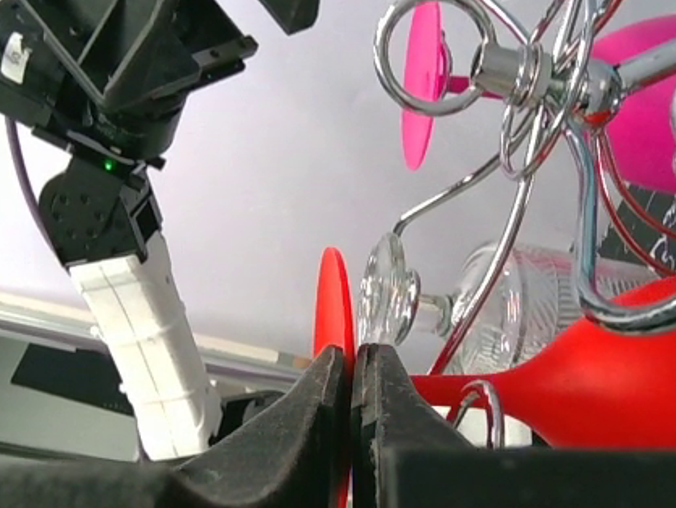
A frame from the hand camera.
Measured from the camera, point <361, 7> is 68.2 cm away.
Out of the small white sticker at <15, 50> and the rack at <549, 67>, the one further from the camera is the small white sticker.
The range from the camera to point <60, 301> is 87.2 cm.
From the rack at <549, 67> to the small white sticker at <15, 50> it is 34.9 cm.
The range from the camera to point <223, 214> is 80.8 cm.
